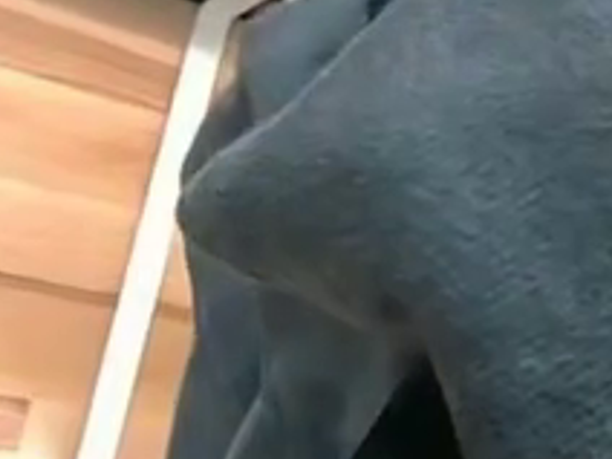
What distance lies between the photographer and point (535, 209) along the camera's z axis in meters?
0.08

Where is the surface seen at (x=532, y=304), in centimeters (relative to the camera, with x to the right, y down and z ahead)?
(2.0, 0.6, 7.9)

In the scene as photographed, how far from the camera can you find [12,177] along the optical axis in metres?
0.45

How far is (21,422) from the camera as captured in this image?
444 mm

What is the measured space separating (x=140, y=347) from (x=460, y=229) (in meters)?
0.40

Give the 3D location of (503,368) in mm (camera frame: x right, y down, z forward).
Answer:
(17, 12, 77)

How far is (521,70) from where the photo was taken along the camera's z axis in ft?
0.29

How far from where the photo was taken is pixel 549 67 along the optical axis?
8.8 centimetres

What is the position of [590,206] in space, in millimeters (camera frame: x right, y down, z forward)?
(25, -2, 81)

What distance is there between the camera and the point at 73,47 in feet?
1.51

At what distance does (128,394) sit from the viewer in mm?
465

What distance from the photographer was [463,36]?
94 millimetres

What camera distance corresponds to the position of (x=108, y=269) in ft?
1.52

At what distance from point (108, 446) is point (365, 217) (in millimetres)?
399
